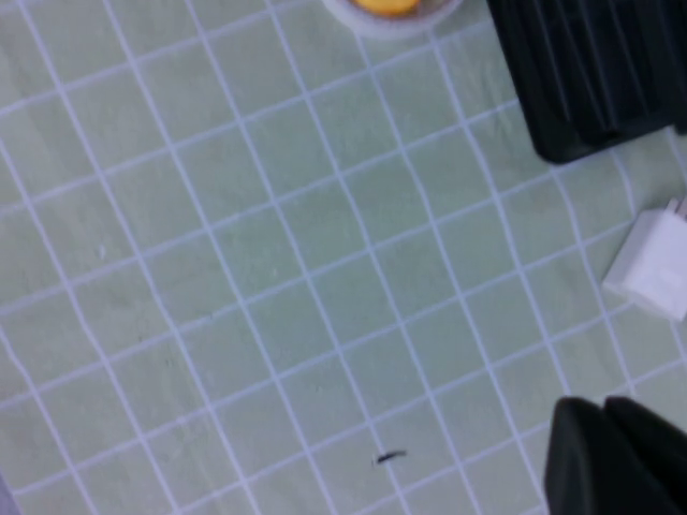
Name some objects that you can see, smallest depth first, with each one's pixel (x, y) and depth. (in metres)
- black plastic tray: [585, 74]; 0.351 m
- white bowl: [402, 33]; 0.359 m
- white power adapter: [649, 269]; 0.374 m

